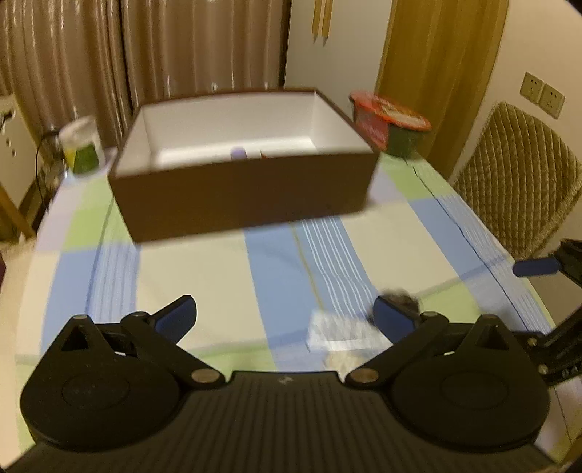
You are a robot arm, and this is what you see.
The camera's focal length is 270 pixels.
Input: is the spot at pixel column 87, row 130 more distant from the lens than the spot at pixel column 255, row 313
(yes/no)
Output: Yes
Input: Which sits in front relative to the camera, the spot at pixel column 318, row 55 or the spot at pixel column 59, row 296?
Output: spot at pixel column 59, row 296
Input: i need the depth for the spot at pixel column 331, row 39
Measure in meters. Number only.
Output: 0.748
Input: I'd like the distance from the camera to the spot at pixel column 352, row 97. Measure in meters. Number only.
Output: 0.546
